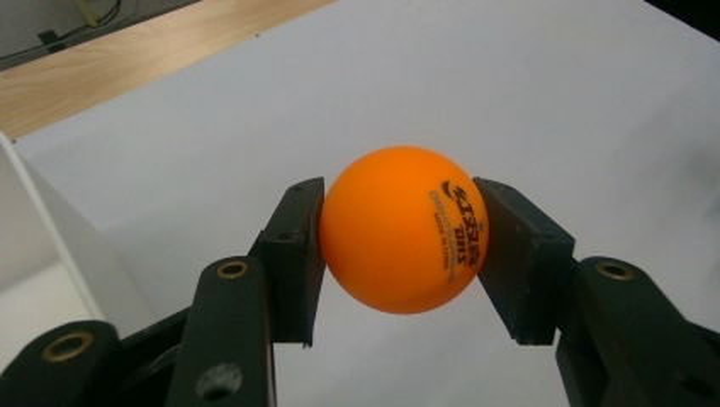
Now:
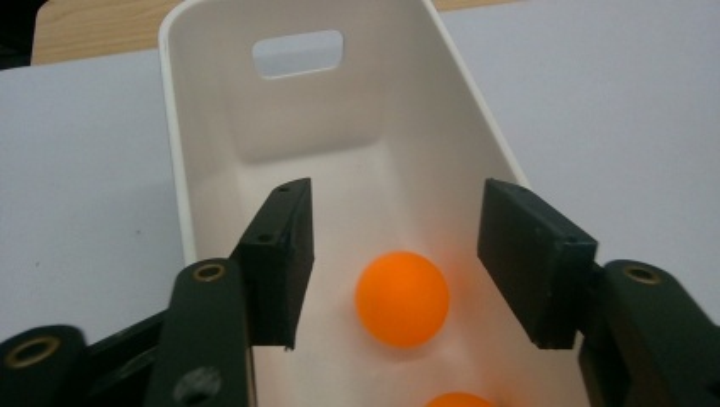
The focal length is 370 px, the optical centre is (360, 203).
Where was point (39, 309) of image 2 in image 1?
out of view
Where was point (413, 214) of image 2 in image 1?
[138, 298]
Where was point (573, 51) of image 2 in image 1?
[283, 80]
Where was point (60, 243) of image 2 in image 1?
out of view
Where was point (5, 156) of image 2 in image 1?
out of view
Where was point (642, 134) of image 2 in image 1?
[351, 137]
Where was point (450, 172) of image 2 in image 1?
[100, 273]
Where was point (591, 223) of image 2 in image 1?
hidden
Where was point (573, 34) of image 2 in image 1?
[282, 64]
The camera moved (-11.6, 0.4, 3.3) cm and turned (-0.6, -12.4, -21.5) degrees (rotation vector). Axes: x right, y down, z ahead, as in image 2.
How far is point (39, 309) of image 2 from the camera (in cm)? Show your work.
Same point in image 1: out of view, so can't triangulate
Depth ≈ 17.2 cm
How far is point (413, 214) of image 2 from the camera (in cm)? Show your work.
Same point in image 1: (138, 298)
Lens distortion: small
Corrected for the turn = (138, 298) rotated by (0.6, 12.4, 21.5) degrees = (219, 220)
Parallax in x = 219 - 413 = -194 px
Pixels from centre = 219 - 360 = -141 px
Depth = (focal length * move right - pixels from centre * move ahead) / parallax = (370 * (-11.6) - (-141) * 3.3) / (-194) = (-4292 - (-465.3)) / (-194) = -3826.7 / (-194) = 19.7 cm
